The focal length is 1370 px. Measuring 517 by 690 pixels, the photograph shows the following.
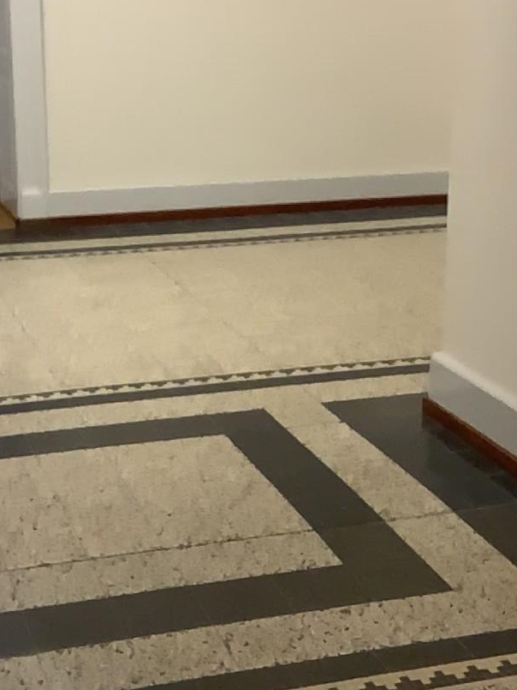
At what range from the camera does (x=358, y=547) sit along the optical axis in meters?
3.52

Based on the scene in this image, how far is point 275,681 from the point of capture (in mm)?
2897

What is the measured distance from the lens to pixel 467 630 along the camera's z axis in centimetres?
311

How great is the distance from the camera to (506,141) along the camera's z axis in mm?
3933

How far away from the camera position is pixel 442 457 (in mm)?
4118

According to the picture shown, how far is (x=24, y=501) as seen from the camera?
376 centimetres

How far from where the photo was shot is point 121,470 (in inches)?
157
